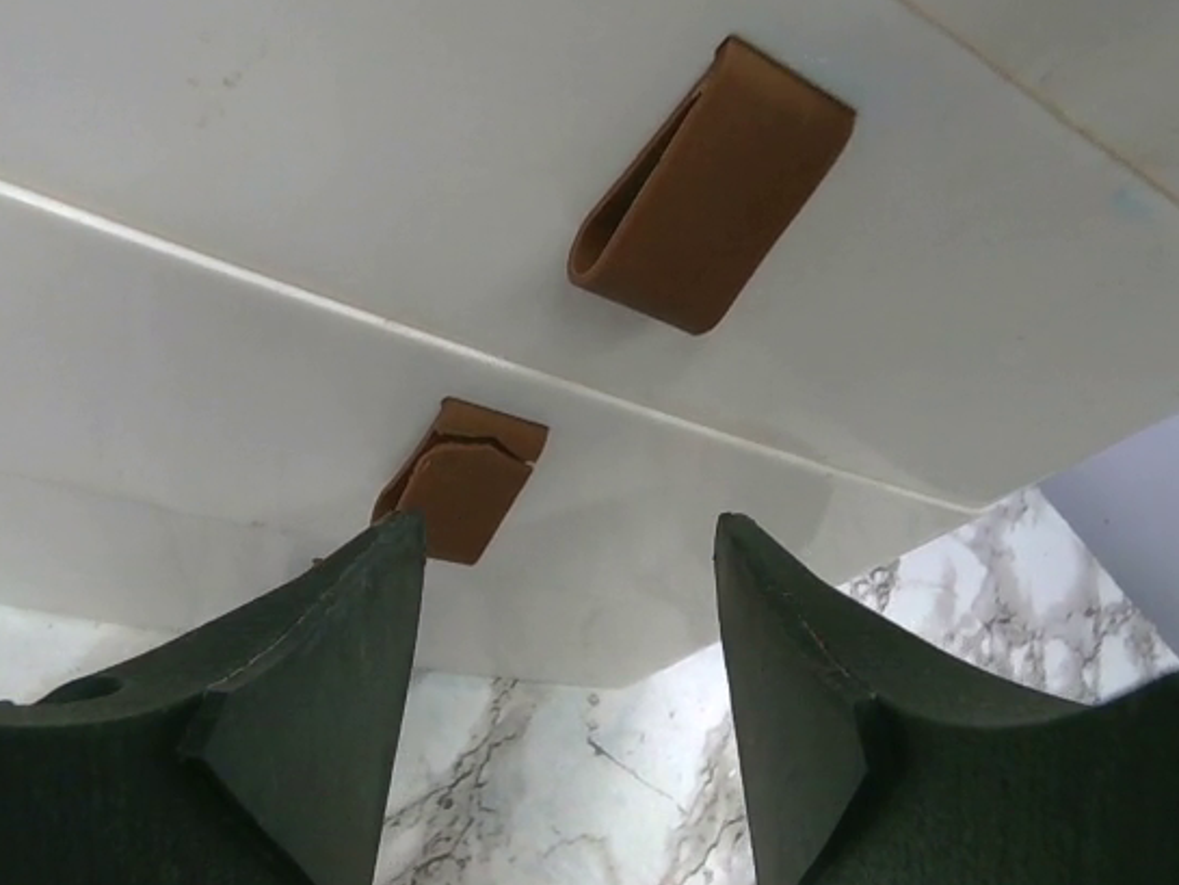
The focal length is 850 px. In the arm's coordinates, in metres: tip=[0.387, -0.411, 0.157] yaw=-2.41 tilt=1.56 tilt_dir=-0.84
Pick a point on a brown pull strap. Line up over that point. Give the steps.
Brown pull strap: at (682, 230)
Where the gripper would land: (322, 752)
Error right in the picture ≈ -0.017 m (measured in the arm's xy plane; from this camera angle, the point appears right of the landing spot)
Error up in the picture ≈ 0.008 m
Picture right, in the arm's axes = (cos(yaw), sin(yaw)) = (cos(-2.41), sin(-2.41)) = (-0.744, -0.668)
Picture up, in the arm's axes = (-sin(yaw), cos(yaw)) = (0.668, -0.744)
Move = error right * picture right + error up * picture up = -0.017 * (-0.744, -0.668) + 0.008 * (0.668, -0.744) = (0.018, 0.005) m
Target = tip + move = (0.387, -0.411) + (0.018, 0.005) = (0.405, -0.406) m
Distance to move = sqrt(0.018^2 + 0.005^2) = 0.019 m
Lined up already (within 0.02 m)? 0.019 < 0.02, so yes
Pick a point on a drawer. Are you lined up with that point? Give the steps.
Drawer: at (375, 102)
Where the gripper would land: (322, 752)
Error right in the picture ≈ -0.057 m (measured in the arm's xy plane; from this camera angle, the point appears right of the landing spot)
Error up in the picture ≈ 0.013 m
Picture right, in the arm's axes = (cos(yaw), sin(yaw)) = (cos(-2.41), sin(-2.41)) = (-0.744, -0.668)
Picture up, in the arm's axes = (-sin(yaw), cos(yaw)) = (0.668, -0.744)
Move = error right * picture right + error up * picture up = -0.057 * (-0.744, -0.668) + 0.013 * (0.668, -0.744) = (0.051, 0.028) m
Target = tip + move = (0.387, -0.411) + (0.051, 0.028) = (0.438, -0.383) m
Distance to move = sqrt(0.051^2 + 0.028^2) = 0.058 m
Lined up (within 0.02 m)? 0.058 >= 0.02, so no
